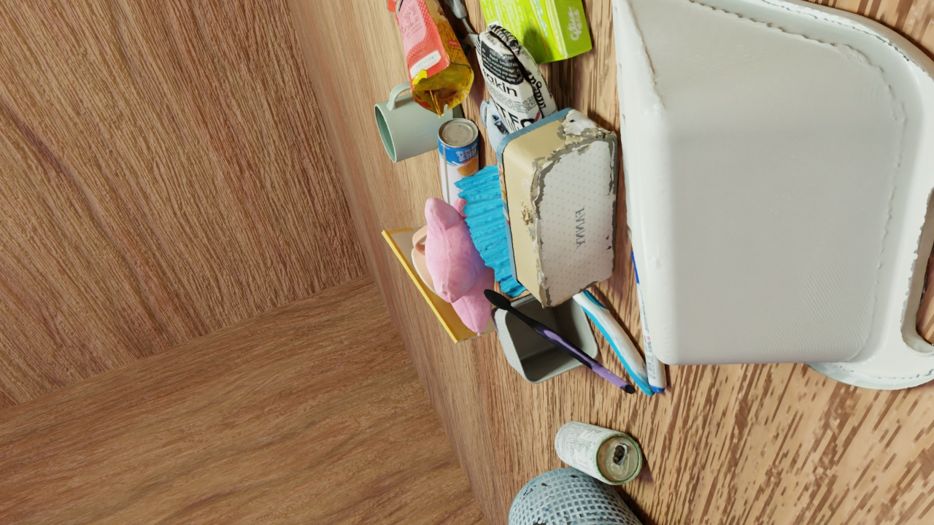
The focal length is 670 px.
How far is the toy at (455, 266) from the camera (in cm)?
79.2
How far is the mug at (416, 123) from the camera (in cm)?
91.2
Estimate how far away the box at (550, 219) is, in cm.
59.1
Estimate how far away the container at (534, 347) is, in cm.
79.2
